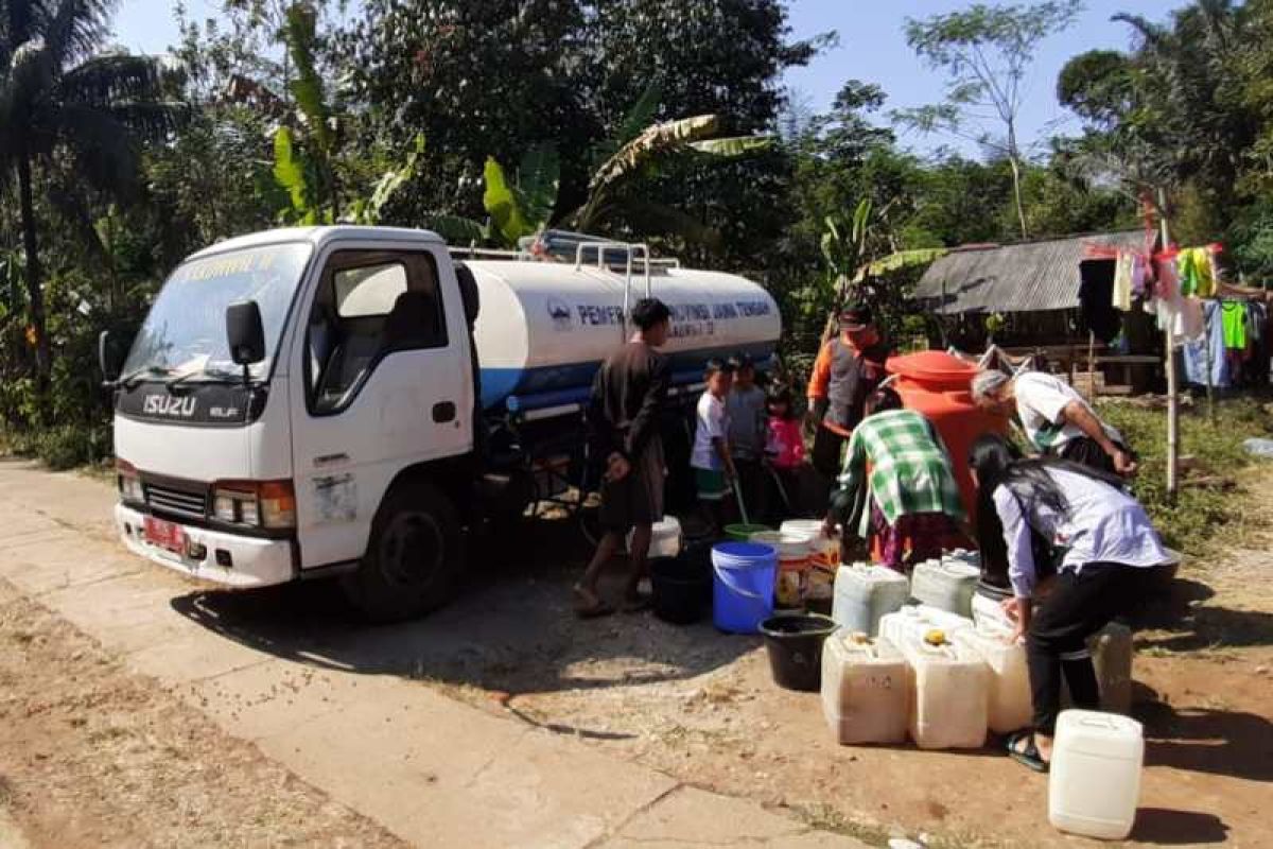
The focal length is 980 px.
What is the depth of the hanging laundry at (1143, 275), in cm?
794.5
